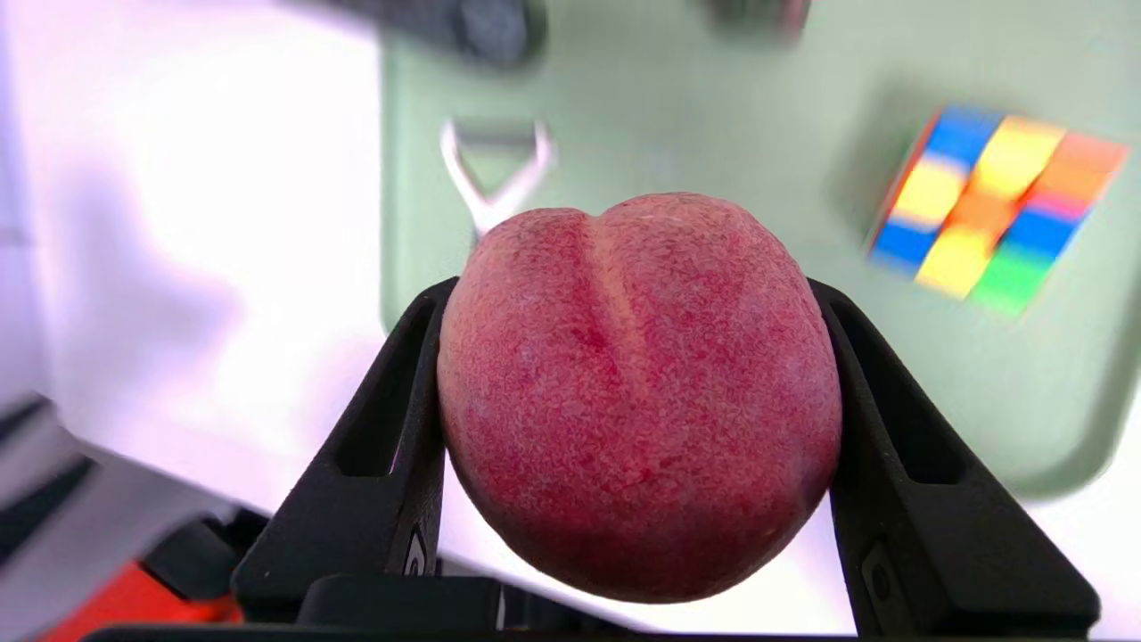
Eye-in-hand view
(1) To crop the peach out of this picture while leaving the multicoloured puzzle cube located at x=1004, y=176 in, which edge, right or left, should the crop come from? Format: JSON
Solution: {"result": "left"}
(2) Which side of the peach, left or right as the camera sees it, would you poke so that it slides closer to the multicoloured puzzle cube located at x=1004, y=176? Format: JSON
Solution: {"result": "left"}
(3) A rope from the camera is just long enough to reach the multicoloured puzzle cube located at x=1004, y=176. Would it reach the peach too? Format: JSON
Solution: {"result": "yes"}
